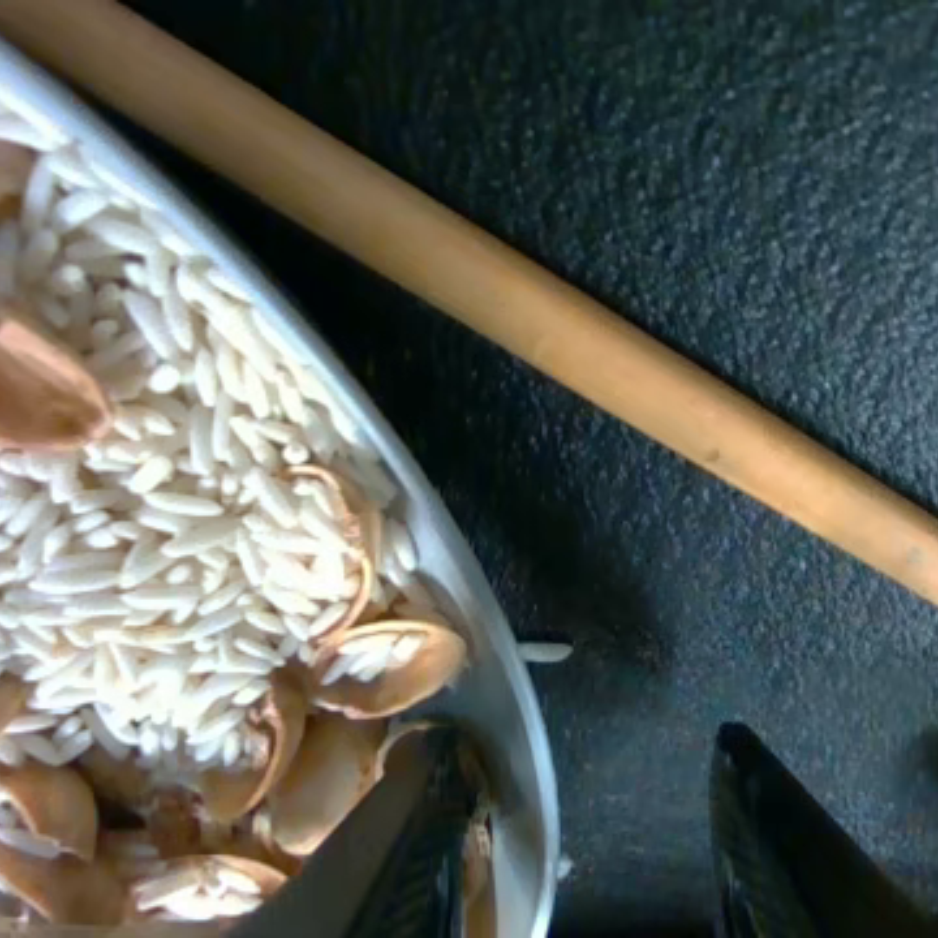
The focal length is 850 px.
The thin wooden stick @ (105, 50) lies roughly 8.1 cm from the fingertips.
